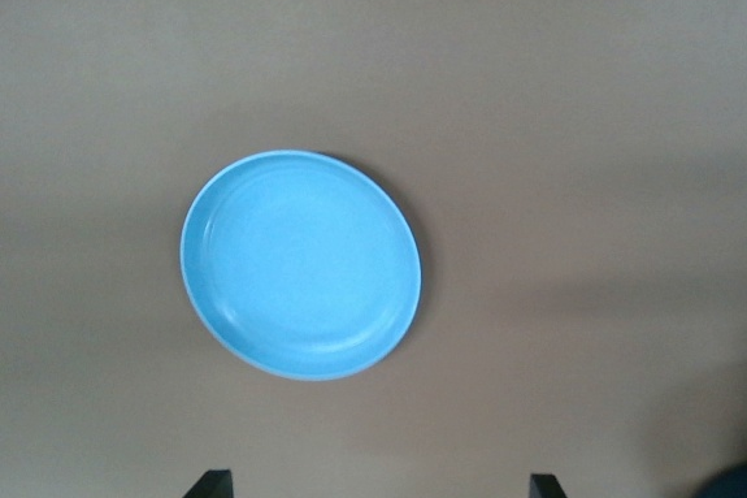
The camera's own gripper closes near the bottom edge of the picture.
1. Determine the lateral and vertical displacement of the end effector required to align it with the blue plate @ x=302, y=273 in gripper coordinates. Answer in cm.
8.7 centimetres left, 5.3 centimetres up
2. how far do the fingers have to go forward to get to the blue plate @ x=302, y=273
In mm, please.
277 millimetres
